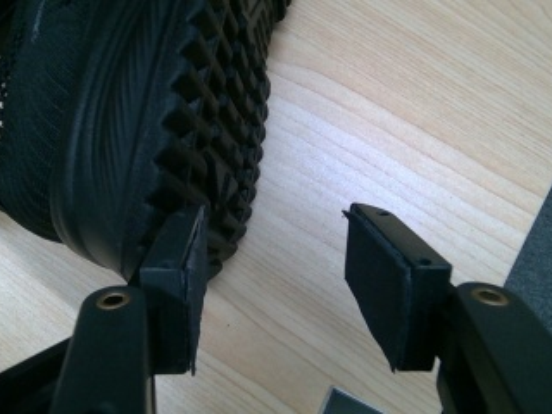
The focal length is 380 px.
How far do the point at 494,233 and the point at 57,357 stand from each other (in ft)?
0.592

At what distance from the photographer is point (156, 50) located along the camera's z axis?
91mm

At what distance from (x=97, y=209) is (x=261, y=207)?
0.087 meters

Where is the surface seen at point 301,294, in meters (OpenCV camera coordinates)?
(0.010, 0.038, 0.163)

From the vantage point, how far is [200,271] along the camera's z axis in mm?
82

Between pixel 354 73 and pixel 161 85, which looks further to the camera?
pixel 354 73

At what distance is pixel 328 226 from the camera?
172mm

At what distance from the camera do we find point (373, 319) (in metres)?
0.090

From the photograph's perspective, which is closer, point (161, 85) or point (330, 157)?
point (161, 85)

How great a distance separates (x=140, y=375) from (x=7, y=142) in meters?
0.119

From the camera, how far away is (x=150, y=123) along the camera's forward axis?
3.44 inches

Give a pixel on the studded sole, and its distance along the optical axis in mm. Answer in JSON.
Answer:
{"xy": [140, 111], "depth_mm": 89}

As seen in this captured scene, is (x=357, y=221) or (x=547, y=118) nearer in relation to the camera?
(x=357, y=221)

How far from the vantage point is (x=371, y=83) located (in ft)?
0.636

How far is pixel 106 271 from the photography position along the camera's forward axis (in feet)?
0.513

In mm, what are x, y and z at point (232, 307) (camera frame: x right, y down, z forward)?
(-19, 43, 159)

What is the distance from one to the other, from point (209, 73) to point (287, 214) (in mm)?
84

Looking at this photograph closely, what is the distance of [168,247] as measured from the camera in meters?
0.071
